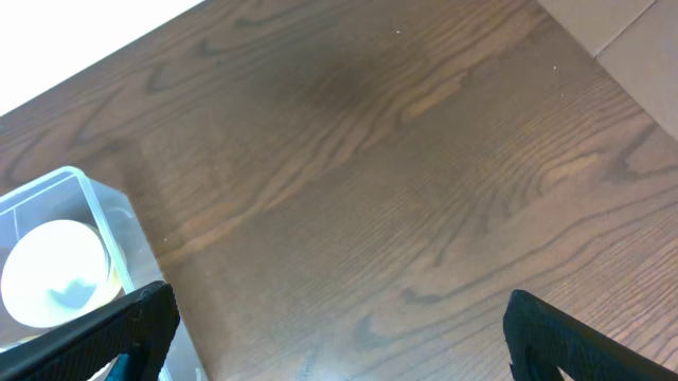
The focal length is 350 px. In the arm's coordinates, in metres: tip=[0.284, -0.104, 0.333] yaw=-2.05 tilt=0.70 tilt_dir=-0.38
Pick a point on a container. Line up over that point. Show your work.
Container: at (61, 196)
Spot straight below the gripper: (358, 290)
Error right in the image ≈ -0.349 m
Error up in the image ≈ 0.104 m
Image right, in the arm's axes = (cos(yaw), sin(yaw)) = (cos(-2.05), sin(-2.05)) = (-0.461, -0.887)
Image up, in the arm's axes = (-sin(yaw), cos(yaw)) = (0.887, -0.461)
Move = error right · image right + error up · image up = -0.349 · (-0.461, -0.887) + 0.104 · (0.887, -0.461) = (0.253, 0.262) m
New position = tip + move = (0.284, -0.104) + (0.253, 0.262) = (0.537, 0.158) m
Length of the move = √(0.253² + 0.262²) = 0.364 m
Lined up before moving (within 0.02 m)? 0.364 ≥ 0.02, so no
